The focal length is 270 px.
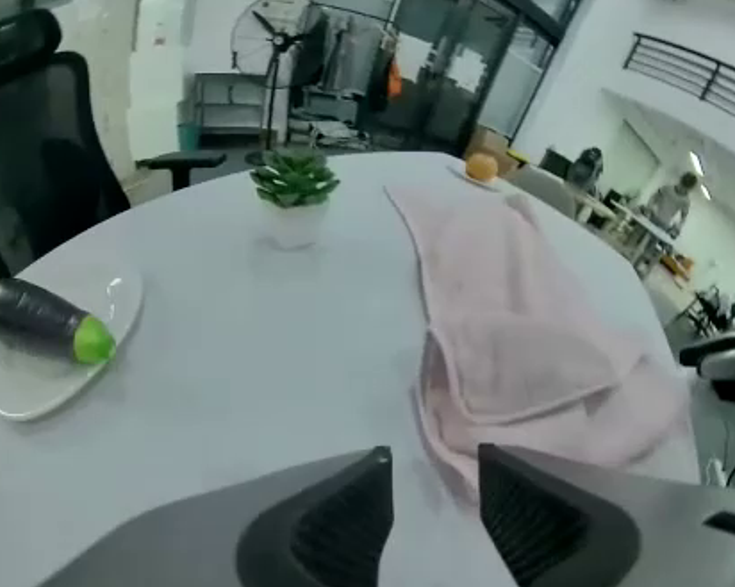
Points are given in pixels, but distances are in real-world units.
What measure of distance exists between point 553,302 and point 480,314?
124 mm

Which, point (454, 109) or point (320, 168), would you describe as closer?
point (320, 168)

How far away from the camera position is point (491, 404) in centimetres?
16.4

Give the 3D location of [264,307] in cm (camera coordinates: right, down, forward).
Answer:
(-7.7, 1.0, 20.3)

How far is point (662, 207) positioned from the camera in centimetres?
173.4

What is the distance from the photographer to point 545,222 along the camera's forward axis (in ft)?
1.658

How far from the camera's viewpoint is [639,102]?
8.375 feet

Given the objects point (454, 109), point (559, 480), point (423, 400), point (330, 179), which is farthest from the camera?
point (454, 109)

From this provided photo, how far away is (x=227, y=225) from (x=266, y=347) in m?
0.159

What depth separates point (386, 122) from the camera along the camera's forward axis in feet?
10.536

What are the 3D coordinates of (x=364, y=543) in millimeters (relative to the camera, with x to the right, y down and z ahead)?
(-6, 95, 80)

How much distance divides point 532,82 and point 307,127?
3489mm

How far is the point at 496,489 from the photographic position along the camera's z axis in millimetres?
74

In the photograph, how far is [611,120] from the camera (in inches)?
131.18

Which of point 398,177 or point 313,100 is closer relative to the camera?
point 398,177

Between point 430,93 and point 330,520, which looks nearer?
point 330,520

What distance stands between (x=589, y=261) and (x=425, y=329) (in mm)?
442

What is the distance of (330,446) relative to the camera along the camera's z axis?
0.136 meters

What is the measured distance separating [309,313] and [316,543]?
15.7cm

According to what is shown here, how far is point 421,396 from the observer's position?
0.163 metres

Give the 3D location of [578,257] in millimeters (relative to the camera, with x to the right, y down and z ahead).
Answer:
(391, -77, 406)

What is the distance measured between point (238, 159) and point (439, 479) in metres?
2.868

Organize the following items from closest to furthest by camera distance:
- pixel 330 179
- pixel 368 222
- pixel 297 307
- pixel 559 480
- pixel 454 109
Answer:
1. pixel 559 480
2. pixel 297 307
3. pixel 330 179
4. pixel 368 222
5. pixel 454 109
